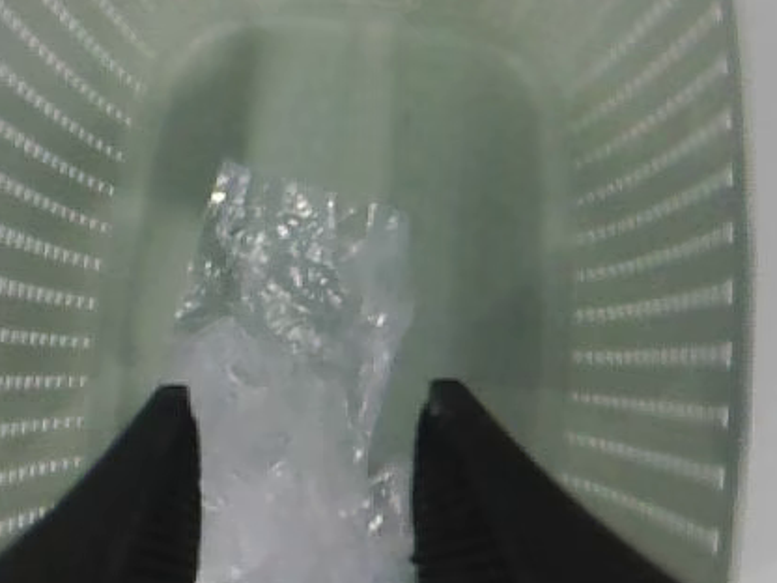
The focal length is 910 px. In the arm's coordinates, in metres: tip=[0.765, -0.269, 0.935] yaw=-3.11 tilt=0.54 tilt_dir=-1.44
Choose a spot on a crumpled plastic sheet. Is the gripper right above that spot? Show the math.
Crumpled plastic sheet: pixel (292, 423)
Going straight down, the gripper lands at: (323, 360)
Offset right in the picture ≈ -0.009 m
Offset up in the picture ≈ -0.018 m
Picture right, in the arm's axes = (cos(yaw), sin(yaw)) = (cos(-3.11), sin(-3.11)) = (-1.000, -0.032)
Picture up, in the arm's axes = (-sin(yaw), cos(yaw)) = (0.032, -1.000)
Move = offset right × picture right + offset up × picture up = -0.009 × (-1.000, -0.032) + (-0.018) × (0.032, -1.000) = (0.008, 0.018) m
New position = tip + move = (0.765, -0.269) + (0.008, 0.018) = (0.773, -0.251) m
Length of the move = √(0.008² + 0.018²) = 0.01970 m
Lined up (within 0.02 m)? 0.01970 < 0.02, so yes
